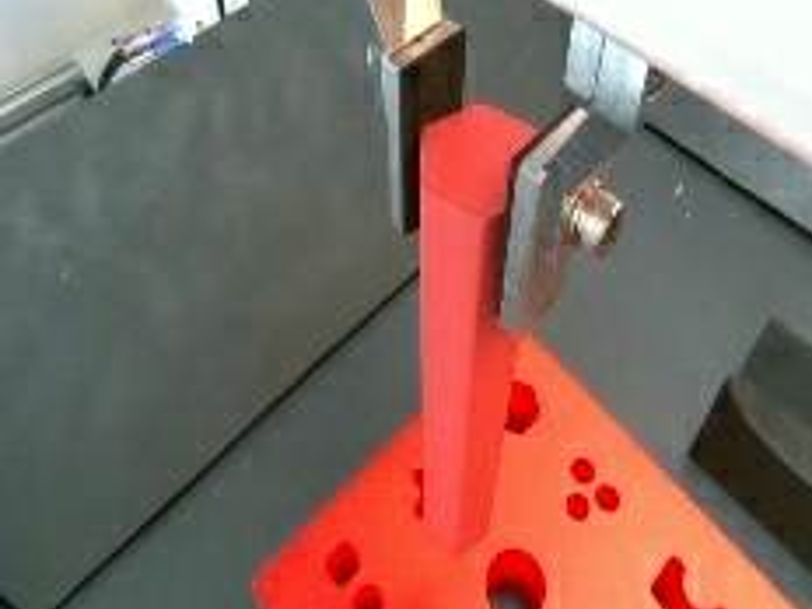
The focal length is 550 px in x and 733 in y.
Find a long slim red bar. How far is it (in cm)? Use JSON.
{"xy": [463, 173], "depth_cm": 13.3}
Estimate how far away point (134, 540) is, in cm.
39.4
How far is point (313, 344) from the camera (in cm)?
45.2
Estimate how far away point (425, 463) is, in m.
0.219
